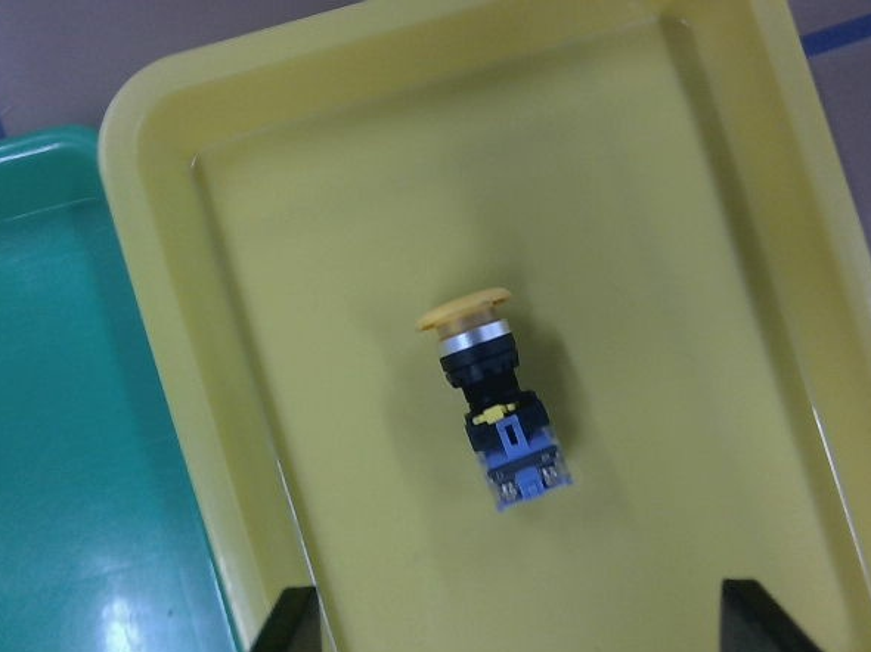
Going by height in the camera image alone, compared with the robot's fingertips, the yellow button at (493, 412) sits higher.
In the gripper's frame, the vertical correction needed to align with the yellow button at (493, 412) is 0.03 m up.
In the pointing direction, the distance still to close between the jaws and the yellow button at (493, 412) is 0.09 m.
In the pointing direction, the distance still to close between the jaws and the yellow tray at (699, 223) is 0.14 m.
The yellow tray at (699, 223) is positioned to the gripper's right.
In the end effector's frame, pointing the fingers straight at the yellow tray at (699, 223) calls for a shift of 0.09 m right and 0.10 m up.
